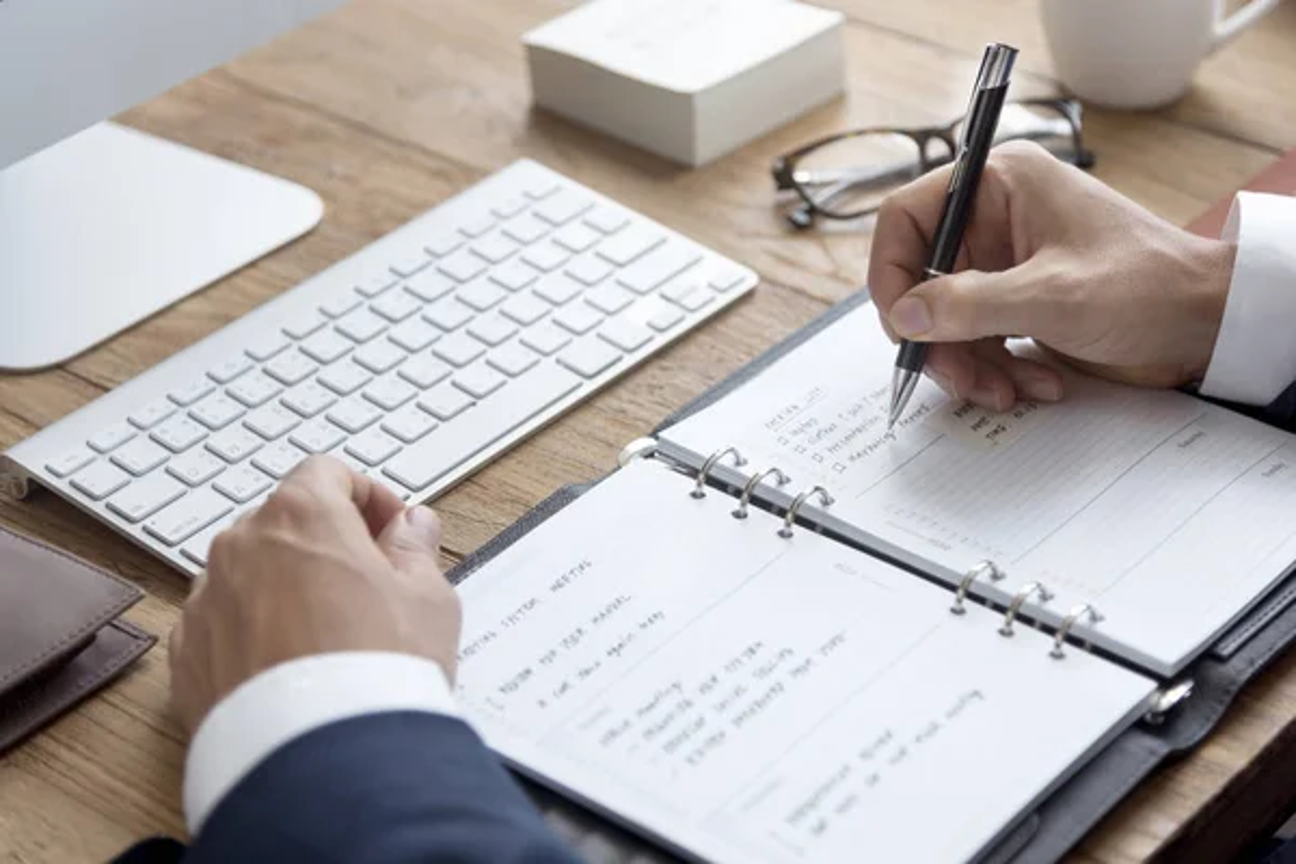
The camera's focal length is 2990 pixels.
<question>How much is the distance from the black pen at (955, 204) to the eyeglasses at (910, 156)? A rough figure will do. Don't use digits.</question>
<answer>eight inches</answer>
<question>The surface at (463, 98) from the keyboard key at (480, 428), distance? A rough figure will do. Don't use digits.</question>
<answer>eleven inches</answer>
<question>Estimate the true distance between the surface at (1098, 68) and the surface at (824, 338). A rough figure will do. Don't use digits.</question>
<answer>nine inches</answer>
<question>At what distance from the camera does the eyeglasses appear? A rough figure will do. Don't use digits.</question>
<answer>forty-nine inches</answer>
<question>what depth is the black pen at
A rough figure will do. Don't use digits.</question>
<answer>forty-one inches</answer>
